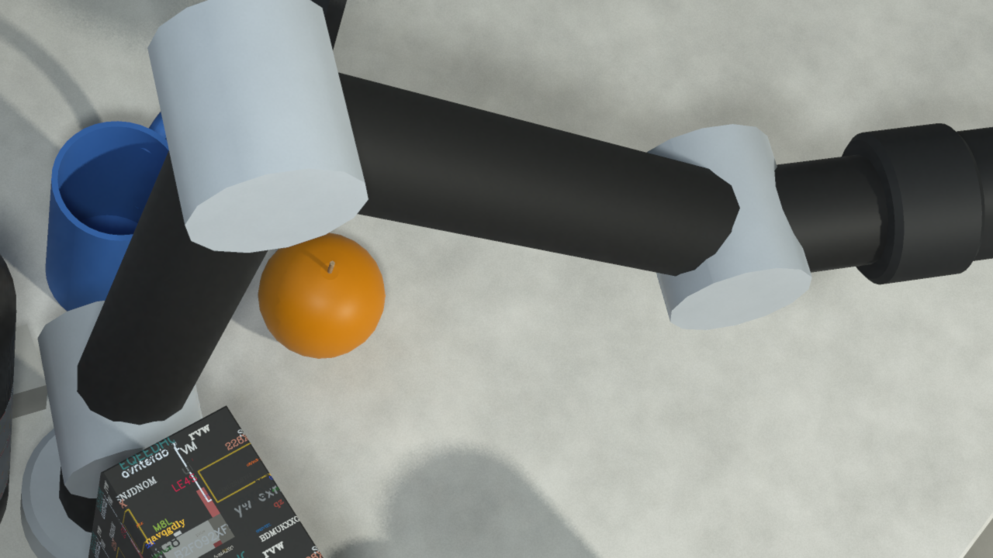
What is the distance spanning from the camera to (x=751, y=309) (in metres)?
1.05

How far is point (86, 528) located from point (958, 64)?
0.59 meters

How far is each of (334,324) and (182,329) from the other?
10.91 inches

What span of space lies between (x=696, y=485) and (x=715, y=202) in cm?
29.4

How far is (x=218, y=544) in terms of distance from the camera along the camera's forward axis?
89.3 cm

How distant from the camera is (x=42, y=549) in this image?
45.35 inches

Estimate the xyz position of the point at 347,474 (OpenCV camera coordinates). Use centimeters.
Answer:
(-7.7, 10.1, 122.5)

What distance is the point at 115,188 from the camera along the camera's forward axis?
122.5 centimetres

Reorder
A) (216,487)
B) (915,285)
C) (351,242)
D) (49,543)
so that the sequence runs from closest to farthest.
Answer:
(216,487), (49,543), (351,242), (915,285)

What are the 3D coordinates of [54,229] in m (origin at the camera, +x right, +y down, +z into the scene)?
(-0.218, -0.025, 1.167)

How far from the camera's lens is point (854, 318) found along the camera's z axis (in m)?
1.32

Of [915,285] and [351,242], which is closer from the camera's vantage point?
[351,242]

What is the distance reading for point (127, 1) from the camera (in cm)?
131.3

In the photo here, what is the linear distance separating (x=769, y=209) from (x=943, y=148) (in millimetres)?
88

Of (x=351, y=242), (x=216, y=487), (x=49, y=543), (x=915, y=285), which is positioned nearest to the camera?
(x=216, y=487)

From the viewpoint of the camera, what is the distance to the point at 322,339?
3.957 ft

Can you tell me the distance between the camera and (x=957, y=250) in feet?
3.44

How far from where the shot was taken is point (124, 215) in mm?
1252

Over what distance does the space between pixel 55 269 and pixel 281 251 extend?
11.5 cm

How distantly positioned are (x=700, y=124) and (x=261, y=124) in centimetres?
59.2

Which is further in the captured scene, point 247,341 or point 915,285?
point 915,285

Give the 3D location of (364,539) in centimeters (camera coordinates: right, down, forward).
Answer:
(-6.8, 13.3, 121.2)

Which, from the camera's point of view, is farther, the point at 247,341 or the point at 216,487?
the point at 247,341
